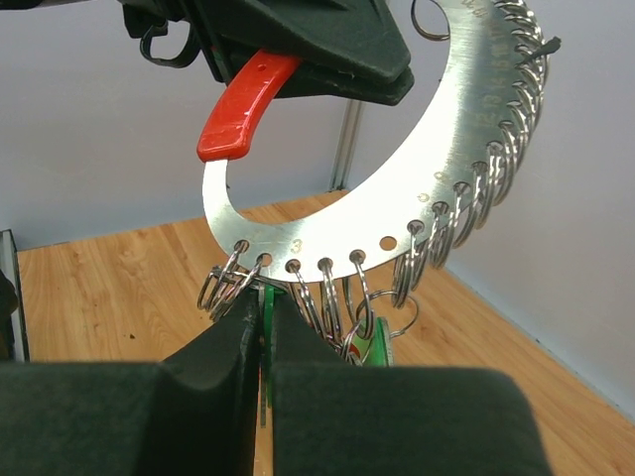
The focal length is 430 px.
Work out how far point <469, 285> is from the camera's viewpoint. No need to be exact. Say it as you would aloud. Thirty-three inches
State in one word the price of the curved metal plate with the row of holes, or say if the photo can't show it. Unknown
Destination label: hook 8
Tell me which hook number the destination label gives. The label gives hook 8.
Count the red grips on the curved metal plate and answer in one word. One
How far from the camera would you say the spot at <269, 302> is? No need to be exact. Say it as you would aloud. Five inches
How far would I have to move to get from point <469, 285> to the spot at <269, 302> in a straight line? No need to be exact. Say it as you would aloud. Thirty inches
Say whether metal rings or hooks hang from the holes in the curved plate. Yes, they do.
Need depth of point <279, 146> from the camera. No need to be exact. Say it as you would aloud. Thirty-seven inches
